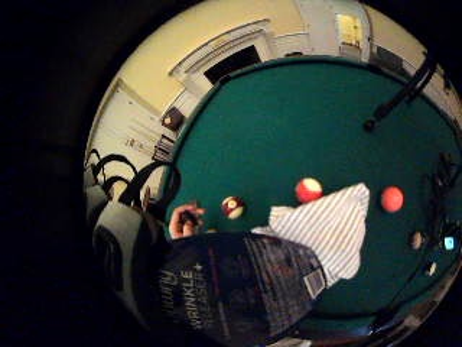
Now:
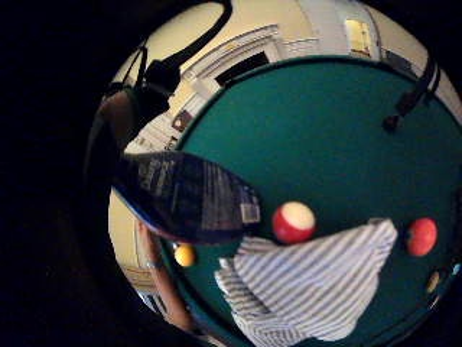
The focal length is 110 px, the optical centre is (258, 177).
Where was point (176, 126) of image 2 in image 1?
[166, 124]
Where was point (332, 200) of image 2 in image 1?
[329, 177]
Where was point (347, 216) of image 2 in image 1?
[339, 186]
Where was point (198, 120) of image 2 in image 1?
[197, 117]
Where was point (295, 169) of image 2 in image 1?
[302, 159]
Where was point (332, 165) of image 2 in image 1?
[327, 155]
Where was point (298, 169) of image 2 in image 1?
[304, 159]
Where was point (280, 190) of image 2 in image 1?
[293, 173]
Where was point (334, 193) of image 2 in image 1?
[329, 173]
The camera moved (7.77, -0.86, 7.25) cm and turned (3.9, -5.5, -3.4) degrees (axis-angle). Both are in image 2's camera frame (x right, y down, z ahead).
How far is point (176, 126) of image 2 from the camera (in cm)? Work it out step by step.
In image 1: (166, 124)
Lens distortion: too large to triangulate
Depth by eye ≈ 179.1 cm
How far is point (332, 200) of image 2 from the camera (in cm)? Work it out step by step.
In image 1: (329, 177)
Lens distortion: too large to triangulate
Depth by eye ≈ 14.5 cm
